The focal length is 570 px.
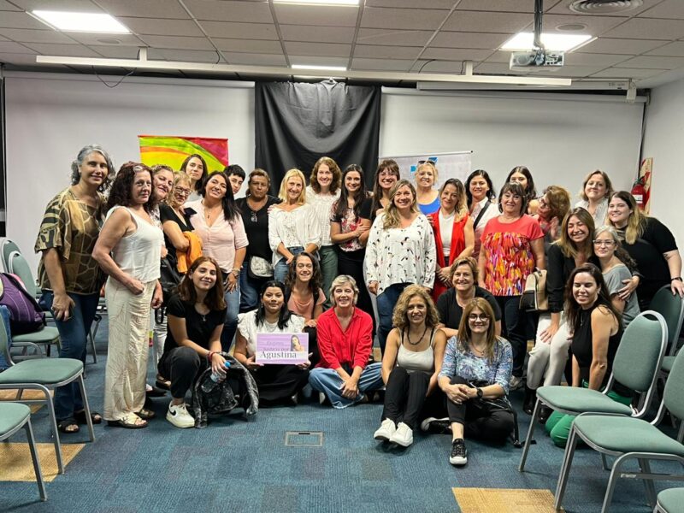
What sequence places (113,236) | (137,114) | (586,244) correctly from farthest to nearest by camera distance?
(137,114), (586,244), (113,236)

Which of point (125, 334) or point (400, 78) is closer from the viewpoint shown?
point (125, 334)

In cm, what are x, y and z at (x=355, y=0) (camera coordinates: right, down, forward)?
(9, -174, 387)

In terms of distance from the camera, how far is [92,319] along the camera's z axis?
309 cm

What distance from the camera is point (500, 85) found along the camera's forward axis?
630 centimetres

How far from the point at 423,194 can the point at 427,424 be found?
1851mm

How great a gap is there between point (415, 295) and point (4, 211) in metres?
5.30

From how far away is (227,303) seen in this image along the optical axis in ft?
12.4

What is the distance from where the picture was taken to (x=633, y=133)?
261 inches

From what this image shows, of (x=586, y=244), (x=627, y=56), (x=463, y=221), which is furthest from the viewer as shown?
(x=627, y=56)

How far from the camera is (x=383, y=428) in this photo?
2949 mm

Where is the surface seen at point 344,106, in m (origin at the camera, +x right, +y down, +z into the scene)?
(0.03, -1.66, 6.26)

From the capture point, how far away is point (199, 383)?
323cm

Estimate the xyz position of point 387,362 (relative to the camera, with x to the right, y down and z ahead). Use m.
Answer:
(0.28, 0.64, 3.43)

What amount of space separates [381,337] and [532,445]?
1286mm

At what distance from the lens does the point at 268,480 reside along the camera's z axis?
2564mm

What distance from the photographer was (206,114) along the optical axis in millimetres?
6441

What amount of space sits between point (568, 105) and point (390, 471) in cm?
538

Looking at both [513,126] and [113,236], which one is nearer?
[113,236]

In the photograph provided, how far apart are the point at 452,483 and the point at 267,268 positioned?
7.28 feet

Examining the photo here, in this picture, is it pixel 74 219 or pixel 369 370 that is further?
pixel 369 370

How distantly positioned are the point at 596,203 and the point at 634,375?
162cm

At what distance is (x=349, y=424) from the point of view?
3.29 metres
